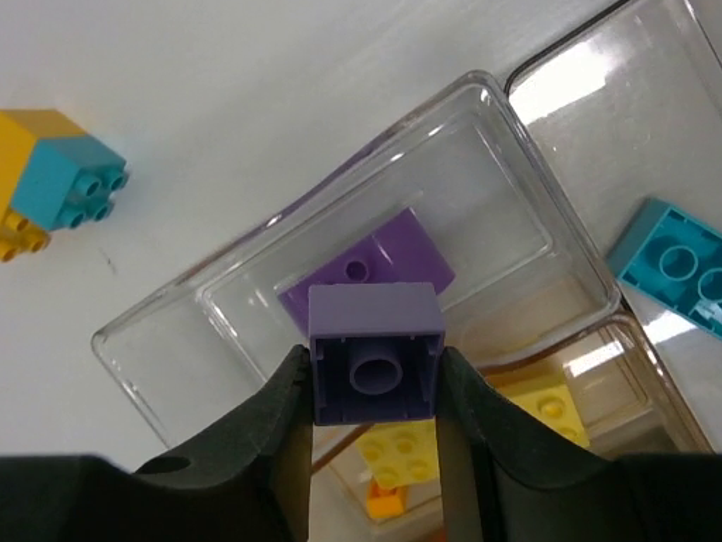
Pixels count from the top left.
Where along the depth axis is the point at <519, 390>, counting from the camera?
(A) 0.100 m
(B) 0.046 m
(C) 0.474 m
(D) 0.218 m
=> D
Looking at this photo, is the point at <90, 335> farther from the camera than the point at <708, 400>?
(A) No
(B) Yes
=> B
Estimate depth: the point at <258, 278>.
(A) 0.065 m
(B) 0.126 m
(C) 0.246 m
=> C
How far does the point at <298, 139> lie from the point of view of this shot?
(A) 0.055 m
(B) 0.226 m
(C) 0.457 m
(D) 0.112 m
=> B
